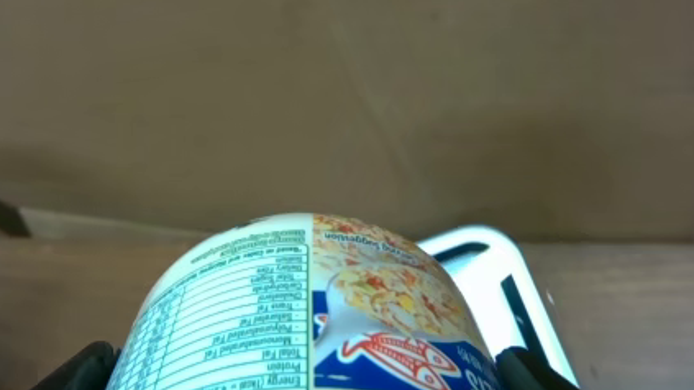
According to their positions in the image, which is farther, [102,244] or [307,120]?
[102,244]

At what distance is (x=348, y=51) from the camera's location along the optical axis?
0.238m

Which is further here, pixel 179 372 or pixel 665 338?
pixel 665 338

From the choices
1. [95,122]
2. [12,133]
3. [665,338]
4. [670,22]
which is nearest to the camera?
[670,22]

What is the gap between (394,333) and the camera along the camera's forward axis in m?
0.080

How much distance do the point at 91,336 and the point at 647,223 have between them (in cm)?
44.5

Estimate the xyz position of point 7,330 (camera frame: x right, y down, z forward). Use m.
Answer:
(-0.351, 0.140, 0.533)

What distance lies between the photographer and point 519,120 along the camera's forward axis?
0.250 m

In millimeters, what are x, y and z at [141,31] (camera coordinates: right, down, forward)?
(-105, -83, 264)

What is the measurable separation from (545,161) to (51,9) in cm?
26.6

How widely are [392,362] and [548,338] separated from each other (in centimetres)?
19.2

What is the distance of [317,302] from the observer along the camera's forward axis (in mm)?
81

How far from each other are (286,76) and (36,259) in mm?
467

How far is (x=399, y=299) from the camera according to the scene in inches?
3.42

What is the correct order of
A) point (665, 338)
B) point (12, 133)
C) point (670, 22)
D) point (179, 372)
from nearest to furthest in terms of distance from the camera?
point (179, 372) → point (670, 22) → point (665, 338) → point (12, 133)

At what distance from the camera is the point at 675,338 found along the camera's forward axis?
0.281 m

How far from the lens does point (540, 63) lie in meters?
0.217

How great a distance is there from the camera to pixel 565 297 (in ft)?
1.035

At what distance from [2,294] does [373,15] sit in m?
0.564

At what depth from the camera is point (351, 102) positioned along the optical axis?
0.269 metres

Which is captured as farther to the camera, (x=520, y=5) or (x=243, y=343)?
(x=520, y=5)

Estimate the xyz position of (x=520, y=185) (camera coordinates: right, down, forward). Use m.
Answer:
(0.094, -0.005, 0.294)

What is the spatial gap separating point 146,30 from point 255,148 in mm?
99
